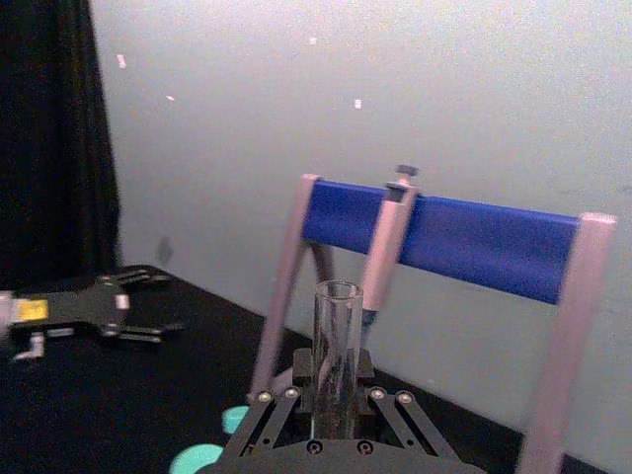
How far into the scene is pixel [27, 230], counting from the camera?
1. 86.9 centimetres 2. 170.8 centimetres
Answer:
1
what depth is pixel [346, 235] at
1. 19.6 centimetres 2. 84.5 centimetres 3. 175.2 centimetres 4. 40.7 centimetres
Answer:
4
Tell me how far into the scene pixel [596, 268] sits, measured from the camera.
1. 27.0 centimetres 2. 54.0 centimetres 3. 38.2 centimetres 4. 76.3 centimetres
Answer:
1
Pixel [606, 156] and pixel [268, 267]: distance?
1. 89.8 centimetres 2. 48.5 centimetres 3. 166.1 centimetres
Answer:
2
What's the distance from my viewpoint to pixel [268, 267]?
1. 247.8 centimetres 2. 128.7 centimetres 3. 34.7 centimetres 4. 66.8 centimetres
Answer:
4
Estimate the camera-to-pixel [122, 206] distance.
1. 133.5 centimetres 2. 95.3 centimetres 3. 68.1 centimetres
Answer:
2
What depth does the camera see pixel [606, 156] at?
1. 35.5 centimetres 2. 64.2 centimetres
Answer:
1
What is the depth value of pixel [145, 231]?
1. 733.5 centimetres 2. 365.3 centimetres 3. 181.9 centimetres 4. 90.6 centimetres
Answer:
4
